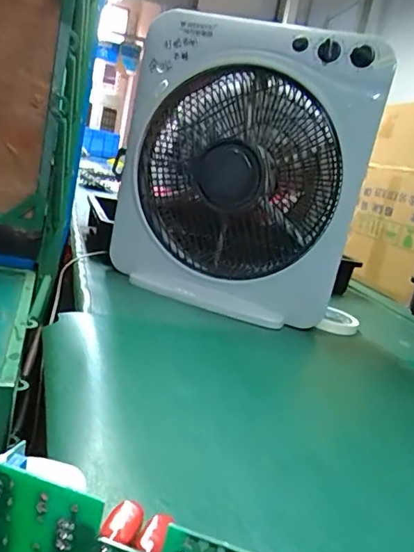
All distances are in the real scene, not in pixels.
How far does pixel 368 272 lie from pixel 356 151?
54.9cm

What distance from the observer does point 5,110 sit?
962mm

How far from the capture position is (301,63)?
677 mm

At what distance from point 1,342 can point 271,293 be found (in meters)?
0.42

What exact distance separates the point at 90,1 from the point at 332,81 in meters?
0.53

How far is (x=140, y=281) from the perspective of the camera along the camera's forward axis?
81.4cm

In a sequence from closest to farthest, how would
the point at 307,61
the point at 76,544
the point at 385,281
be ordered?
the point at 76,544, the point at 307,61, the point at 385,281

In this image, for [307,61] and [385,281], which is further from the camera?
[385,281]

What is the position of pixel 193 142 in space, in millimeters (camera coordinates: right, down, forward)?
(-20, -205, 771)

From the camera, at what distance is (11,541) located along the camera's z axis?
6.24 inches

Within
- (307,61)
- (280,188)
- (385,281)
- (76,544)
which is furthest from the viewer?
(385,281)

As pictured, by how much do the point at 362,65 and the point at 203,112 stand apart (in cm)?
23.3

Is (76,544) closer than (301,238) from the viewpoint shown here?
Yes

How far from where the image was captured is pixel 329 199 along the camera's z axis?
2.299 feet

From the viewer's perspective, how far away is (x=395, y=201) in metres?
1.08

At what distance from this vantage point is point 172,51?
0.73m

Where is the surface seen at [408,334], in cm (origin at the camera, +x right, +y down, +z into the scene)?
(34.3, 10.0, 86.7)

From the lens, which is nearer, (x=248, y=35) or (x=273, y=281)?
(x=248, y=35)

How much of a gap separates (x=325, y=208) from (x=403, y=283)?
41.9 centimetres

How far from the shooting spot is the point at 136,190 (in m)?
0.80

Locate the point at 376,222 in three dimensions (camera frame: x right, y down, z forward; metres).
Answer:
(0.381, -0.122, 1.145)

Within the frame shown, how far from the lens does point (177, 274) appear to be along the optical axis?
0.80 meters

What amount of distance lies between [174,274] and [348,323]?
0.959ft
